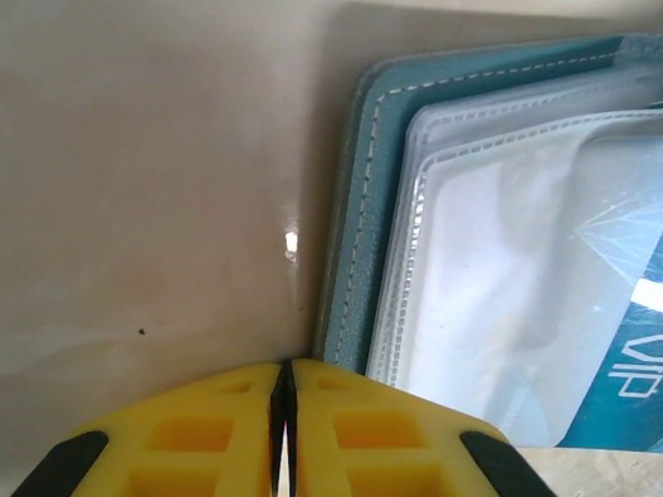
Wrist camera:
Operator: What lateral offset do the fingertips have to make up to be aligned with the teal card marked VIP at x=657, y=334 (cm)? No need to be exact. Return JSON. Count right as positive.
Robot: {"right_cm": 8}
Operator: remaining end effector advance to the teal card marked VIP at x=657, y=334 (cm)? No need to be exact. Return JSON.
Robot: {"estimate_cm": 1}
